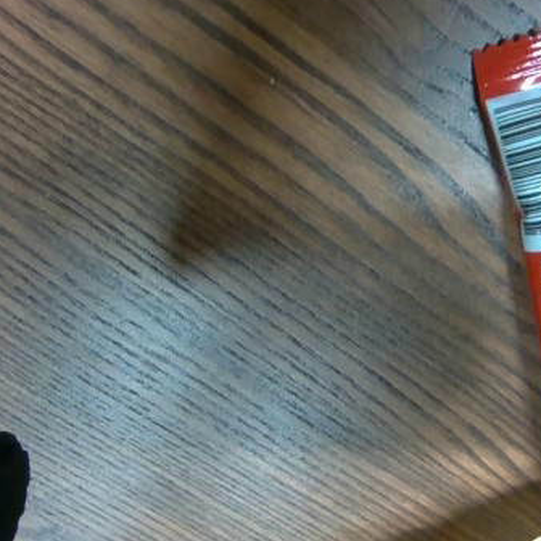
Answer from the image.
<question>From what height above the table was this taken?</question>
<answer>11.6 centimetres</answer>
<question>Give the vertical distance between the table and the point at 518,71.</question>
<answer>0.0 centimetres</answer>
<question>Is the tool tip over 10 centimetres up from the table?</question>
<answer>no</answer>
